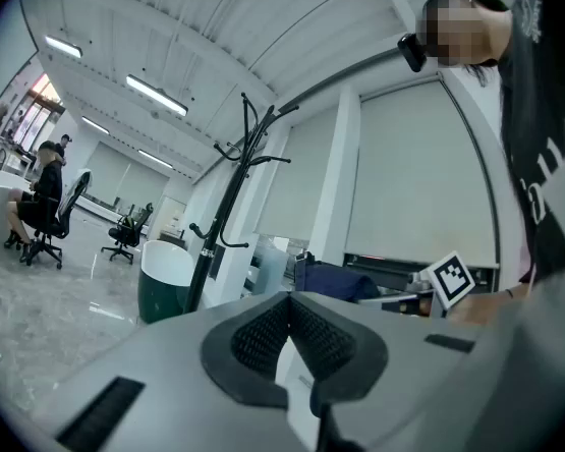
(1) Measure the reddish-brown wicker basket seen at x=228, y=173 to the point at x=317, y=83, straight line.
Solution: I can't spot any reddish-brown wicker basket.
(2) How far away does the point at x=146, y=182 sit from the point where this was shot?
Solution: 412 cm or so.
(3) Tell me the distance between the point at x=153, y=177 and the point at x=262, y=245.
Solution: Approximately 520 cm.
